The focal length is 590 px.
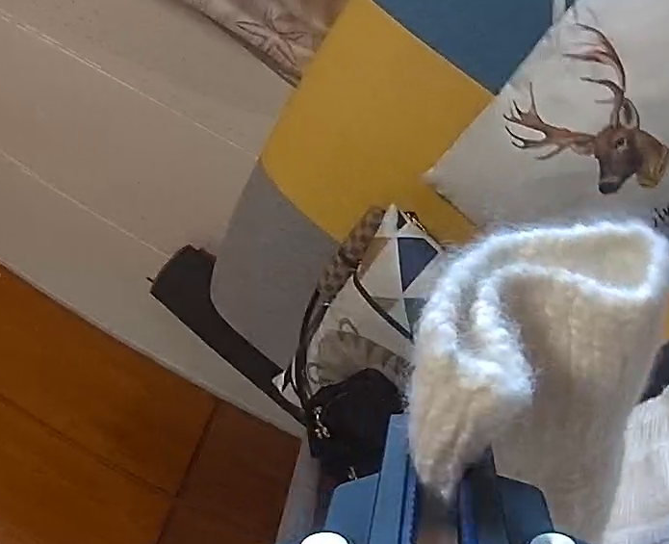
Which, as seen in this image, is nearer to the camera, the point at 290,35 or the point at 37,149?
the point at 290,35

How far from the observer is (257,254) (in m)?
1.15

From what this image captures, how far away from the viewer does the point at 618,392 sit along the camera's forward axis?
0.11 metres

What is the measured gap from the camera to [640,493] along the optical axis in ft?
0.95

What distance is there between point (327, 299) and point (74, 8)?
864 millimetres

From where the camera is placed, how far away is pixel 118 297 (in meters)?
1.59

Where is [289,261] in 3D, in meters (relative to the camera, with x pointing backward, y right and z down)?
(-1.100, -0.084, -0.019)

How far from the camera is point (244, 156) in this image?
126.9cm

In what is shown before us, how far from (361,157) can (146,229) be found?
2.372 ft

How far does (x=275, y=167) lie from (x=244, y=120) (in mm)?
227

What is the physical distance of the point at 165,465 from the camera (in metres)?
1.49

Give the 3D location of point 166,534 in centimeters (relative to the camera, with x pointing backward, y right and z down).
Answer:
(-135.9, -44.6, 65.2)

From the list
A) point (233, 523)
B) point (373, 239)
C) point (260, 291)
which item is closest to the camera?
point (373, 239)

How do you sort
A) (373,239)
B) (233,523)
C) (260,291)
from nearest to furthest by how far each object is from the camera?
(373,239) → (260,291) → (233,523)

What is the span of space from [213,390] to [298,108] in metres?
1.01

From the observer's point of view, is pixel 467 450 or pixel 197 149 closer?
pixel 467 450

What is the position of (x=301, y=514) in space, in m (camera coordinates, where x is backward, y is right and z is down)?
(-1.032, -0.071, 0.444)

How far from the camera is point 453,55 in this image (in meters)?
0.80

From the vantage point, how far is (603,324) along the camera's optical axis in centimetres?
10.9

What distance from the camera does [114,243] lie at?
58.33 inches

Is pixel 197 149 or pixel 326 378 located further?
pixel 197 149

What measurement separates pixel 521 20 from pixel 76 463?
1391mm

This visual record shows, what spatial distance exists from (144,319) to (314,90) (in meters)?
0.92
